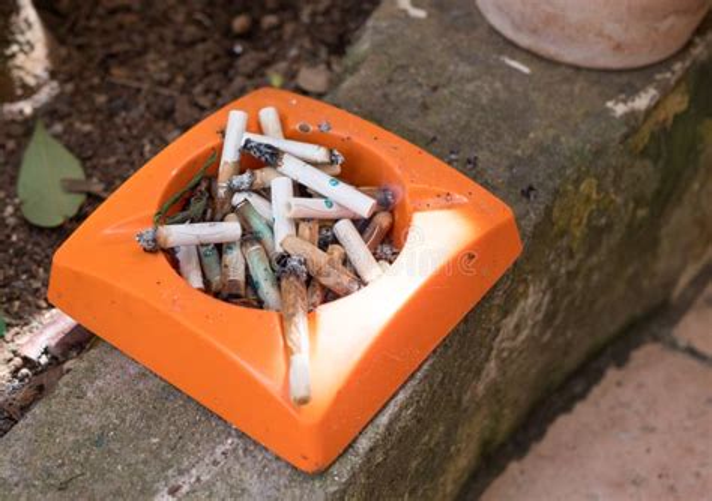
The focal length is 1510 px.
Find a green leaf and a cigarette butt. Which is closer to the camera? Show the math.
Green leaf: pixel (48, 180), depth ≈ 63.0 cm
Cigarette butt: pixel (296, 326), depth ≈ 49.6 cm
Depths: 49.6 < 63.0
Closer: cigarette butt
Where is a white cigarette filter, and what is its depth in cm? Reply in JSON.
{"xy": [326, 185], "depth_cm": 53.7}
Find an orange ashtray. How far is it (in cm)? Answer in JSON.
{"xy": [343, 327], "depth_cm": 49.6}
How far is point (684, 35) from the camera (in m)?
0.63
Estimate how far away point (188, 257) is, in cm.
52.9
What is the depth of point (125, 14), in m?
0.72
